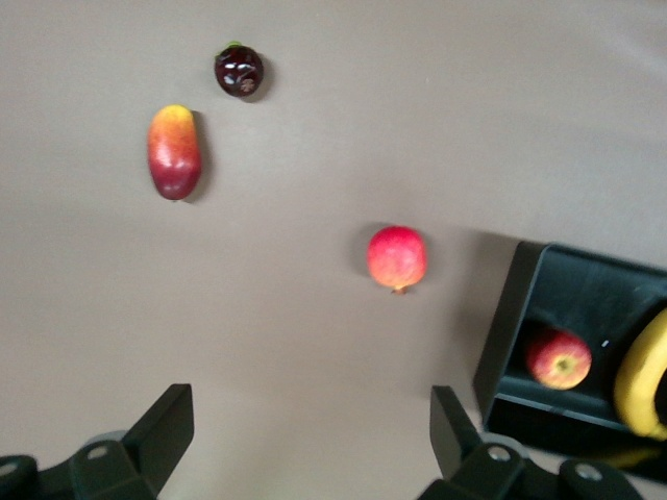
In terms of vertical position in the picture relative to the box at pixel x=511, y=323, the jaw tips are further down.
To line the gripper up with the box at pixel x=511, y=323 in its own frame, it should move 21.3 centimeters right and 4.5 centimeters down.
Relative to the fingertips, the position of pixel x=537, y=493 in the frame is lower.
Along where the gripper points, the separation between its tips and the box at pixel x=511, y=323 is 30.3 centimeters.
